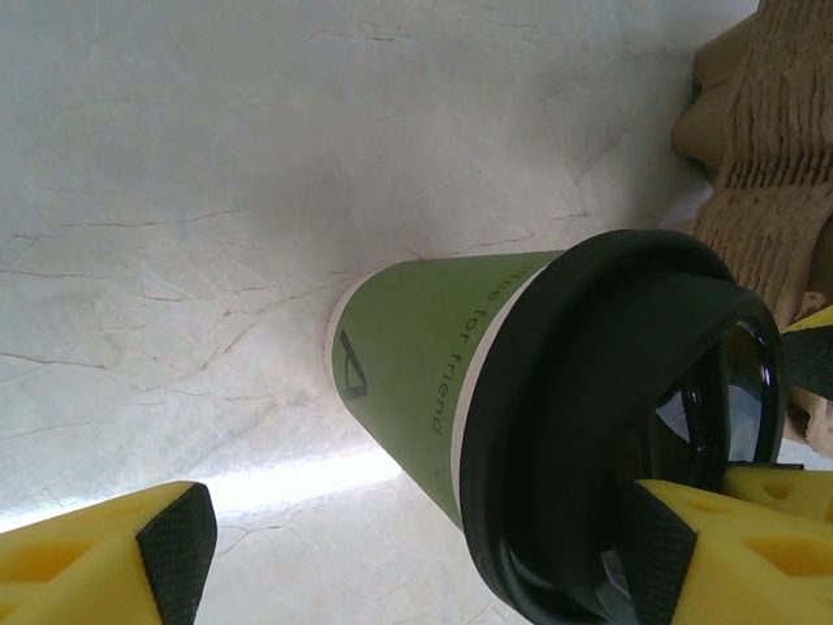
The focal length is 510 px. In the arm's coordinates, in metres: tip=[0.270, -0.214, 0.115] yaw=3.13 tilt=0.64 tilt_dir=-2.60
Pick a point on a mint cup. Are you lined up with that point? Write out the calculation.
Mint cup: pixel (508, 376)
Spot straight below the gripper: (255, 385)
Gap right in the picture ≈ 0.017 m
Gap up in the picture ≈ 0.023 m
Picture right, in the arm's axes = (cos(yaw), sin(yaw)) = (cos(3.13), sin(3.13)) = (-1.000, 0.012)
Picture up, in the arm's axes = (-sin(yaw), cos(yaw)) = (-0.012, -1.000)
Move = gap right · picture right + gap up · picture up = 0.017 · (-1.000, 0.012) + 0.023 · (-0.012, -1.000) = (-0.017, -0.023) m
Goal = tip + move = (0.270, -0.214) + (-0.017, -0.023) = (0.253, -0.237) m
Distance to move = √((-0.017)² + (-0.023)²) = 0.029 m
Lined up (within 0.02 m)? 0.029 ≥ 0.02, so no
